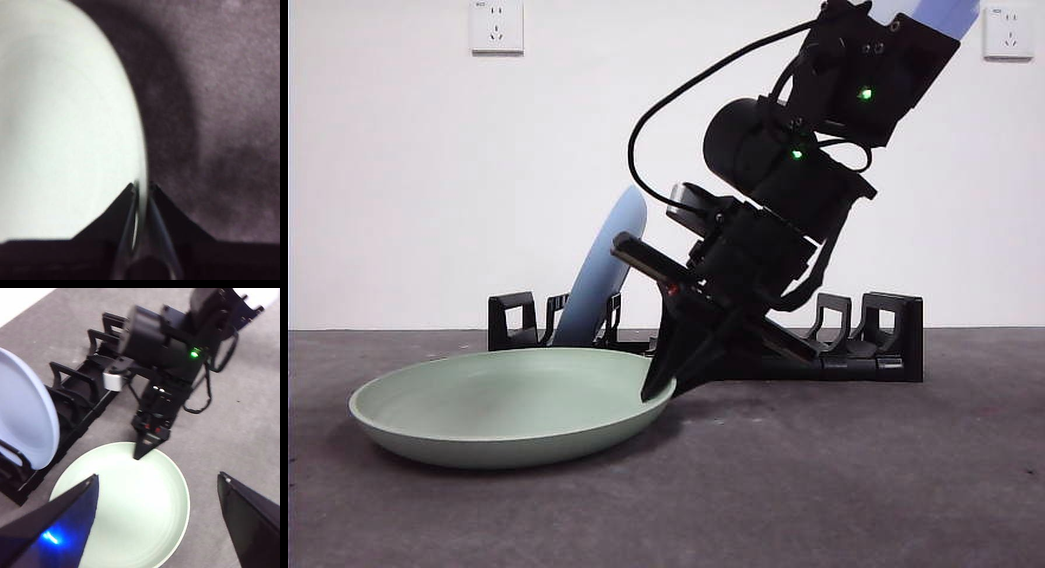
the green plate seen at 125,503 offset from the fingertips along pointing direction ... 8.8 in
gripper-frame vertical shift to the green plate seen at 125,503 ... 7.0 in down
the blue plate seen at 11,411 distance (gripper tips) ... 15.2 in
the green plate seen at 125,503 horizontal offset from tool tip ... 2.0 in left
